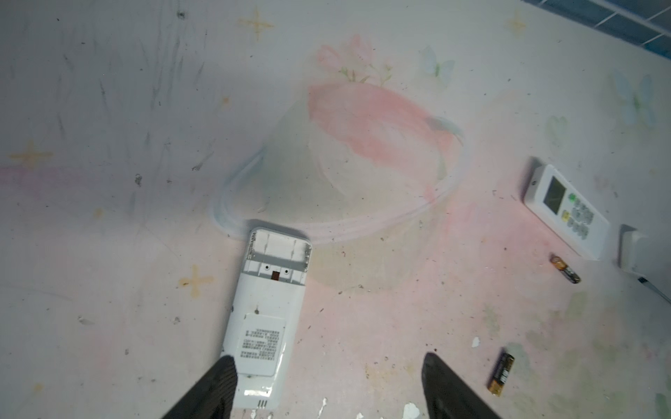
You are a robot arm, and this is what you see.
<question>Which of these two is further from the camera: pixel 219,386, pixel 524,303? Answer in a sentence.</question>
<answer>The farther one is pixel 524,303.</answer>
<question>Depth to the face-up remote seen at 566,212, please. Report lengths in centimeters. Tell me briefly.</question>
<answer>Approximately 28.5 centimeters.</answer>
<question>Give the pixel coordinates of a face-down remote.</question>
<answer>268,308</answer>
